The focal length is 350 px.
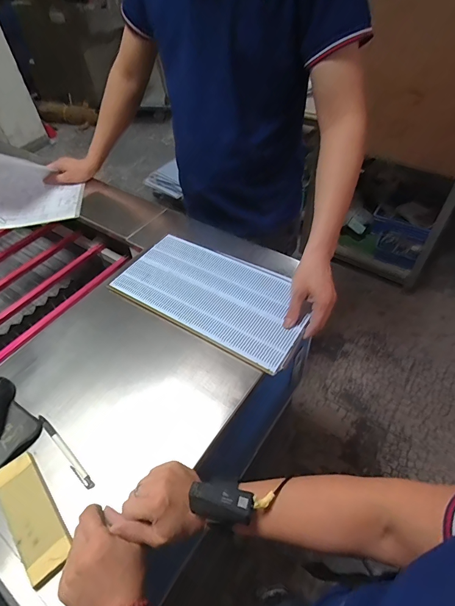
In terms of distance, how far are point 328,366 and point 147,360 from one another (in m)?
1.170

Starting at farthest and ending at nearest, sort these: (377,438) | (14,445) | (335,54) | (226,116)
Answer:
(377,438), (226,116), (335,54), (14,445)

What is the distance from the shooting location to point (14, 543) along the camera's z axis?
1.388 feet

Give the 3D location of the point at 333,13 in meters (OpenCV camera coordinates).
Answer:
(0.184, -0.503, 0.611)

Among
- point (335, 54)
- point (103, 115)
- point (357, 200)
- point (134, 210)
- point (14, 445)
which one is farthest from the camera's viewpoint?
point (357, 200)

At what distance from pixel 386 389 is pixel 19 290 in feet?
4.896

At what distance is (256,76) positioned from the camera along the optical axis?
717mm

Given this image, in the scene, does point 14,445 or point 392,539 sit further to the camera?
point 14,445

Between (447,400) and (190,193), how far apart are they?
4.432 ft

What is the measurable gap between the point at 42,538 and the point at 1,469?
0.370 feet

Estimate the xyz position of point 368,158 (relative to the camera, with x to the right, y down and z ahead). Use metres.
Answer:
(0.668, -0.686, 1.667)

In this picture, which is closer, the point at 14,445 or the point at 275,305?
the point at 14,445

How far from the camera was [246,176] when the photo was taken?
32.03 inches

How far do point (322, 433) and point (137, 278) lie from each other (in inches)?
44.77

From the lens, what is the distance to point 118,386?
1.921 feet

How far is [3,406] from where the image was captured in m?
0.537

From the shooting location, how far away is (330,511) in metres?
0.381

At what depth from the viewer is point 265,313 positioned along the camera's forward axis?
0.637 meters

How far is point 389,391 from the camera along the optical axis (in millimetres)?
1553

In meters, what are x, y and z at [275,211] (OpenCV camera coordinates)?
(0.122, -0.231, 0.885)

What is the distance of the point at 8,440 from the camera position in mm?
514

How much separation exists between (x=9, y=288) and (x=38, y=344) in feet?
1.899

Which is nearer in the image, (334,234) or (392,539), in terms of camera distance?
(392,539)
